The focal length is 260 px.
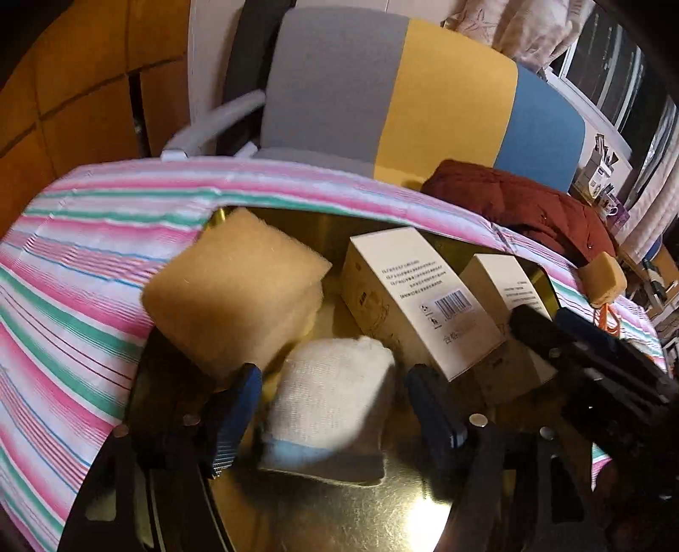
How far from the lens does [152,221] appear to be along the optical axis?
8.38 inches

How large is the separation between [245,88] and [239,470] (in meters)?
0.978

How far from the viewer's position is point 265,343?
11.5cm

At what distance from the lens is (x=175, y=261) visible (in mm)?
90

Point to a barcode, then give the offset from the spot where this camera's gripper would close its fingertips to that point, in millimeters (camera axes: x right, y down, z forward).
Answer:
[453,304], offset (63, -31, -2)

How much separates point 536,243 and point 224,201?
16.64 inches

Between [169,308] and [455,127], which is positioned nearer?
[169,308]

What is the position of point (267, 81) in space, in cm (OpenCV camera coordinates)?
(-21.7, -70.1, 61.3)

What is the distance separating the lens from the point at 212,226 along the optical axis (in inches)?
5.84

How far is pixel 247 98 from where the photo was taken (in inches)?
21.70

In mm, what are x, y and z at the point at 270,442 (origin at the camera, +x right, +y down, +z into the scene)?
(-26, 59, 93)

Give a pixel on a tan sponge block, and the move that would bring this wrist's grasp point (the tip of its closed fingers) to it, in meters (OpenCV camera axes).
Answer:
(234, 293), offset (-0.039, -0.036, -0.034)

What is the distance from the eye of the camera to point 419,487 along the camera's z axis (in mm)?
121

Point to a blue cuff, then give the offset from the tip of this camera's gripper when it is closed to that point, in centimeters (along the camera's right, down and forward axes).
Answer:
[301,456], offset (-1.3, 2.9, -4.1)

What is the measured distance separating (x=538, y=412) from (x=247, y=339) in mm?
199

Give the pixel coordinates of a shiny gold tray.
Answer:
(374, 522)

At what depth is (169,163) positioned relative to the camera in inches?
11.06

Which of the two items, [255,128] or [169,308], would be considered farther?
[255,128]

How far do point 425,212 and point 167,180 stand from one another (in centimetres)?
31.5

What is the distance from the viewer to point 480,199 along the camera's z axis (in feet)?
1.317

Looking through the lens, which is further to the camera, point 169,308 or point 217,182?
point 217,182
